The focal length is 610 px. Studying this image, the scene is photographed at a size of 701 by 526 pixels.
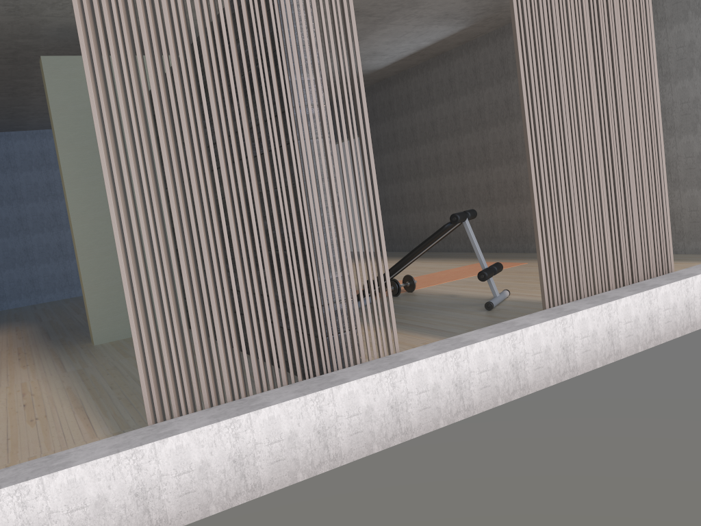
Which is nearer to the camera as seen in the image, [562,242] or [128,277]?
[128,277]

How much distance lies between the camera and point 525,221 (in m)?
7.54

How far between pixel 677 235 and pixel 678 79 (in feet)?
4.79

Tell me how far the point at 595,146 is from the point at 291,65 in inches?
72.1

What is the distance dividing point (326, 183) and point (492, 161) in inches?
227

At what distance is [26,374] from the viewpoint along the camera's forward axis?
179 inches

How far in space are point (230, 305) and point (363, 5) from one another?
4.38 metres

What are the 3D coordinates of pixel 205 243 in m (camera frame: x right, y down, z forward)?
(-0.54, -0.07, 2.26)

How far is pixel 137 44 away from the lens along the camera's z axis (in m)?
2.13

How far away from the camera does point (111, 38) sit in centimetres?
209

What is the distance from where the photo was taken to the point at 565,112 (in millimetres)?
3209

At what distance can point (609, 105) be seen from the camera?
3.36m

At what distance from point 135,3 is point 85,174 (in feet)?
4.91

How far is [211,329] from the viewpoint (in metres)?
2.29

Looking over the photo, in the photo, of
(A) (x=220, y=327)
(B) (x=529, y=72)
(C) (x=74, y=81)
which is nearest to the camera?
(A) (x=220, y=327)

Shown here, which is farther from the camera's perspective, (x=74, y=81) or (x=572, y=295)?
(x=74, y=81)

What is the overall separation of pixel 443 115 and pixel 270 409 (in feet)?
23.1

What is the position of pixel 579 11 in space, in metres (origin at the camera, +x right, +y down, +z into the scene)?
(1.22, -1.34, 3.24)

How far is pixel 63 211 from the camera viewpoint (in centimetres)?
999

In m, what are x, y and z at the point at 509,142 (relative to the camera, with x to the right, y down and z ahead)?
(1.98, -1.50, 7.54)

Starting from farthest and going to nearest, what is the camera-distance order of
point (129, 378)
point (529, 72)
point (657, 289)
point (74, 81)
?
point (74, 81) → point (129, 378) → point (657, 289) → point (529, 72)

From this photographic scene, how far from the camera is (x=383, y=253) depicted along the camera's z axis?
266cm

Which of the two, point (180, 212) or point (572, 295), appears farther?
point (572, 295)
